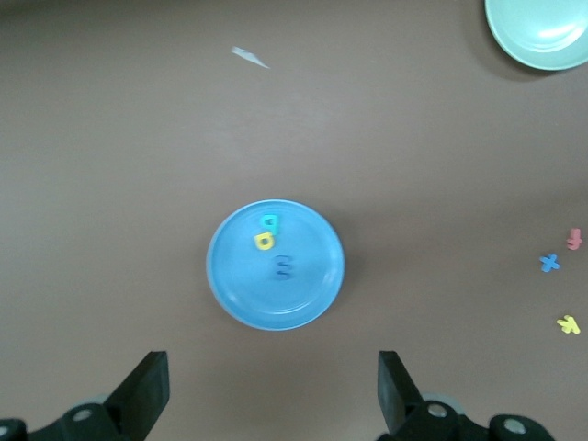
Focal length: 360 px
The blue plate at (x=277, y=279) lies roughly 377 mm from the fingertips.
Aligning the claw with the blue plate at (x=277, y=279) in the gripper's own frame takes 20 mm left and 54 mm down.
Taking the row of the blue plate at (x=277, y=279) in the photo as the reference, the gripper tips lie below it.
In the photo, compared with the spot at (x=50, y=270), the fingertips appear lower.
